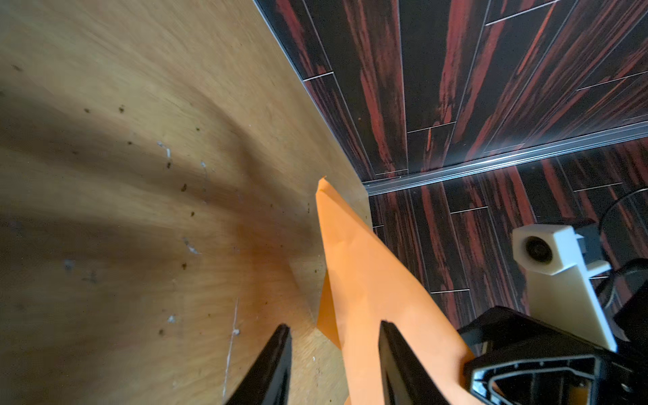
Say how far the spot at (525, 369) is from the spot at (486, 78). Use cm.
approximately 44.1 centimeters
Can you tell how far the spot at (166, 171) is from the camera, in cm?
approximately 11.5 centimeters
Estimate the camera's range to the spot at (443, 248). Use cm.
approximately 73.9 centimeters
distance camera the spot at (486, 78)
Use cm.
approximately 41.1 centimeters
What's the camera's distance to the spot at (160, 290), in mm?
approximately 103 millimeters
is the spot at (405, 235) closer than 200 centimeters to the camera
yes
